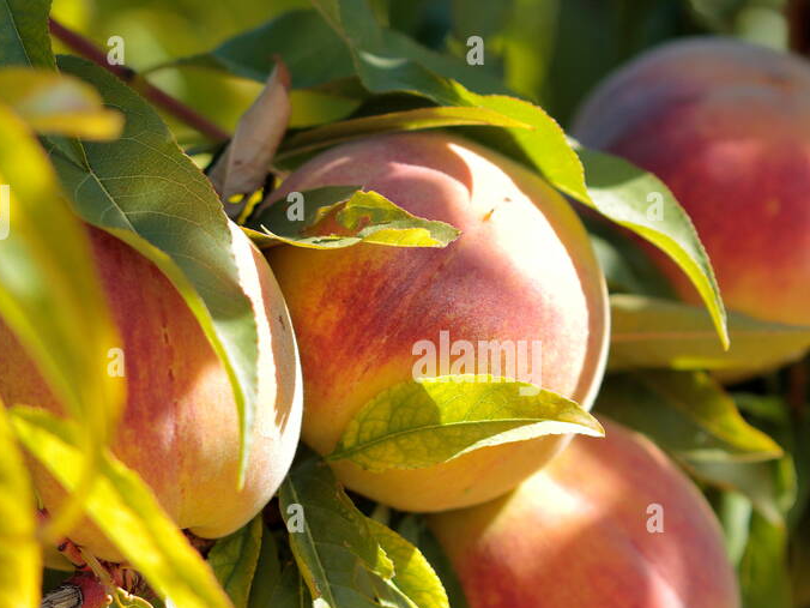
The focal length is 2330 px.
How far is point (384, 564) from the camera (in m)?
0.451
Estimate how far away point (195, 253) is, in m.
0.414
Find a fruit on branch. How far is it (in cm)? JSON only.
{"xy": [443, 304], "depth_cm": 45.3}
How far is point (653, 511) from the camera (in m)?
0.509
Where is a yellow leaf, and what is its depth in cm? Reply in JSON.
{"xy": [161, 567], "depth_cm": 37.2}
